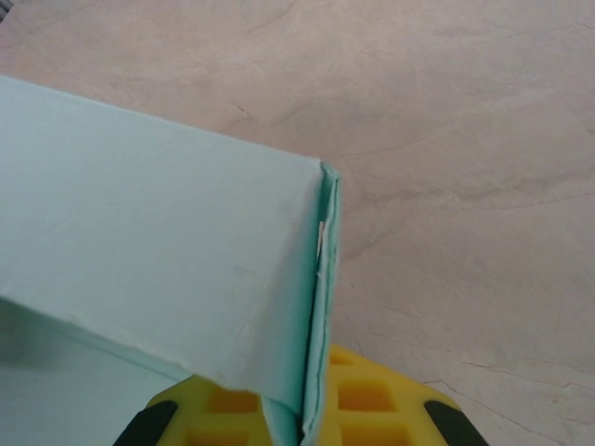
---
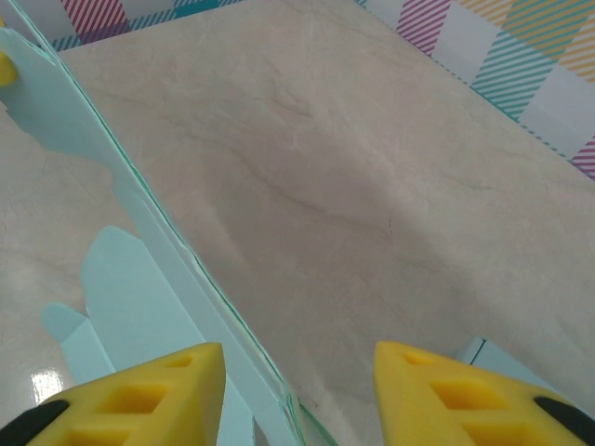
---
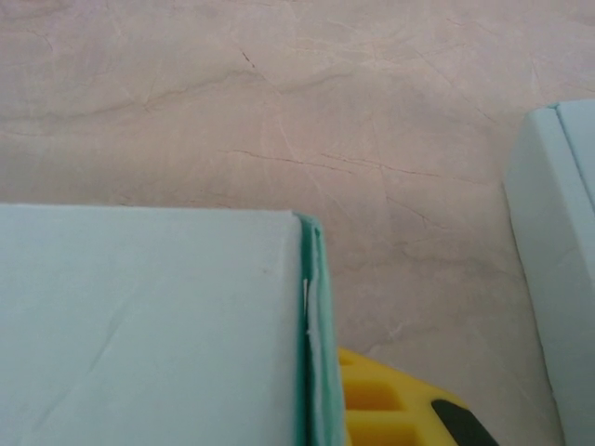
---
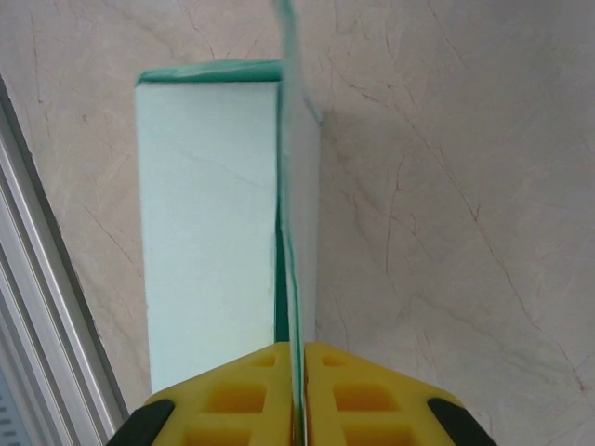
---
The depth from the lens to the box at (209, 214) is ten centimetres.
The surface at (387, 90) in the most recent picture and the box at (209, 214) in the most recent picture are twelve centimetres apart.
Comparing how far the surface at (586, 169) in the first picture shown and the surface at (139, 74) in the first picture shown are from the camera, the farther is the surface at (139, 74) in the first picture shown.
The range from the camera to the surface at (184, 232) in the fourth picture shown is ten centimetres.
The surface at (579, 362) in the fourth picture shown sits seventeen centimetres from the camera.
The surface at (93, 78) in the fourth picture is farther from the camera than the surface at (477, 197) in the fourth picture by five centimetres.
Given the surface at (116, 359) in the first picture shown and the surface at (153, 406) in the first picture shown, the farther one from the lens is the surface at (116, 359) in the first picture shown.
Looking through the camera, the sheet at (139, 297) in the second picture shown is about twenty-six centimetres away.
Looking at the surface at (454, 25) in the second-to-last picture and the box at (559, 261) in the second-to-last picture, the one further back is the surface at (454, 25) in the second-to-last picture.
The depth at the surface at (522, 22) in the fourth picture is sixteen centimetres.
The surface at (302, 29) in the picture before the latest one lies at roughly twenty-three centimetres from the camera.
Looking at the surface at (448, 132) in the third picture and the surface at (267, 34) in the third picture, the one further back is the surface at (267, 34) in the third picture.
